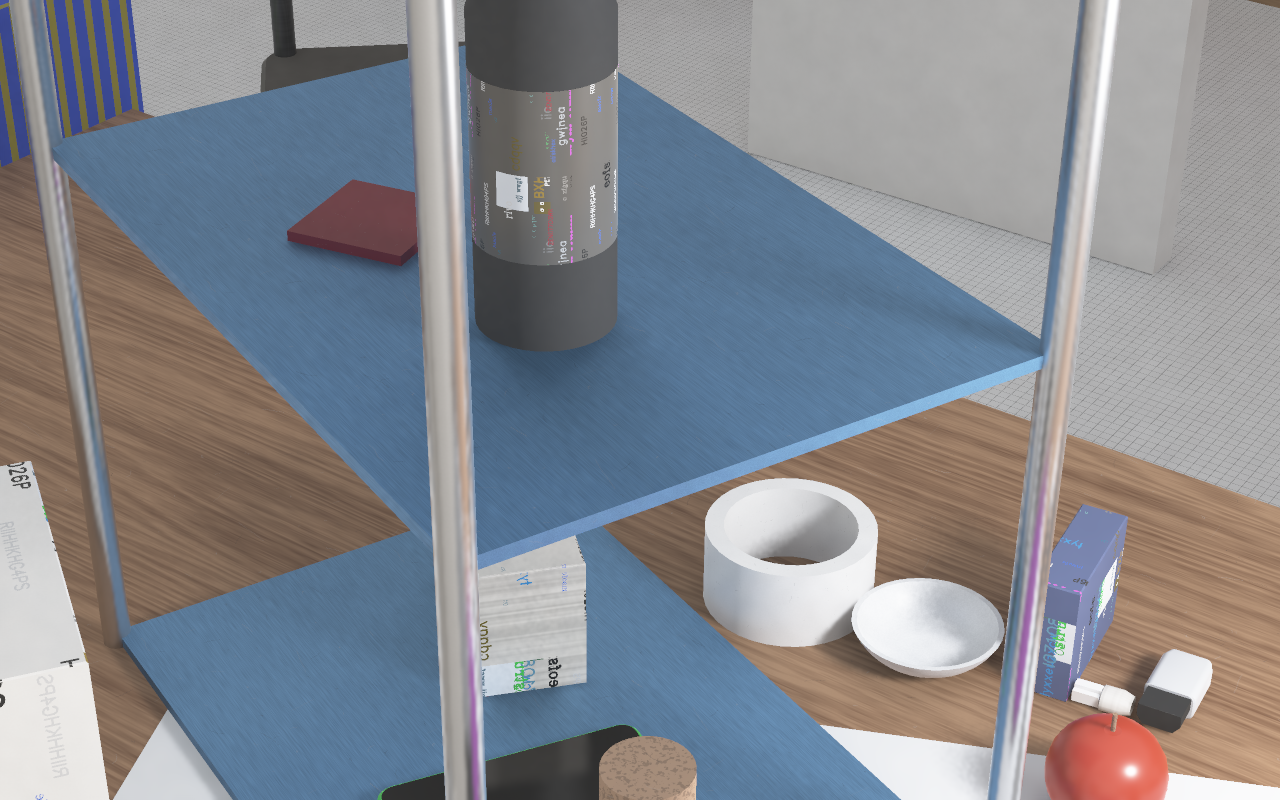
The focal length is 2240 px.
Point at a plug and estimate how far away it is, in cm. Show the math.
Pixel: (1103, 697)
Edges: (1073, 688), (1133, 706)
Size in pixels = √((1133 − 1073)² + (706 − 688)²) = 63 px
Actual size ≈ 3.2 cm
Distance = focal length × actual size ÷ size in pixels = 2240 × 3.2 ÷ 63 = 113.8 cm
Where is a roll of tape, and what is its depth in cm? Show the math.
Pixel: (790, 532)
Edges: (704, 559), (875, 565)
Size in pixels = √((875 − 704)² + (565 − 559)²) = 171 px
Actual size ≈ 9.6 cm
Distance = focal length × actual size ÷ size in pixels = 2240 × 9.6 ÷ 171 = 125.8 cm
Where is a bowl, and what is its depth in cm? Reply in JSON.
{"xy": [927, 627], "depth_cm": 125.3}
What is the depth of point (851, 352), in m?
0.92
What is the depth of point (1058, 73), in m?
3.27
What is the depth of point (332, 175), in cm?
105.6
